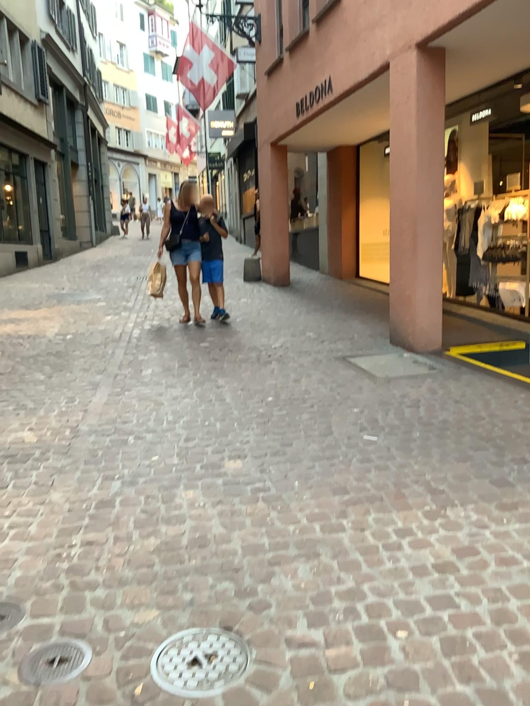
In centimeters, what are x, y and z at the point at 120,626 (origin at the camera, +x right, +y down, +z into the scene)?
(-47, 89, 202)

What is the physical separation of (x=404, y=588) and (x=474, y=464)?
1189 millimetres

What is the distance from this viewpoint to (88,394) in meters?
4.58

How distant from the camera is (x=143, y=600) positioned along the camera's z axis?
2154 mm

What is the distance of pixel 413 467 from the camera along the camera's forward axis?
3175 mm

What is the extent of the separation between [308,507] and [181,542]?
604mm

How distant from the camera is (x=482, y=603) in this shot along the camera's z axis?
207 cm

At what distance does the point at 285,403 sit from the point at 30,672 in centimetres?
268

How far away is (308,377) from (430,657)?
319 centimetres

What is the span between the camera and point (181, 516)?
274 centimetres

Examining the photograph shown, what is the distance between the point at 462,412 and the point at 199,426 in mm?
1696

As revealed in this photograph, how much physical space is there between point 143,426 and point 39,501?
41.7 inches

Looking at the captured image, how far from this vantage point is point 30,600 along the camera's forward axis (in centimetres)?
217

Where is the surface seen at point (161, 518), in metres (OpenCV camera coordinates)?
(-0.46, 0.73, 2.72)

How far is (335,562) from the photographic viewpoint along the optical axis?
234 cm

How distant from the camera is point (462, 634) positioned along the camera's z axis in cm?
192

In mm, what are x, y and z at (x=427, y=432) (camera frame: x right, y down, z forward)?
(963, 471, 3654)

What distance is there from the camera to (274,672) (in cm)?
180
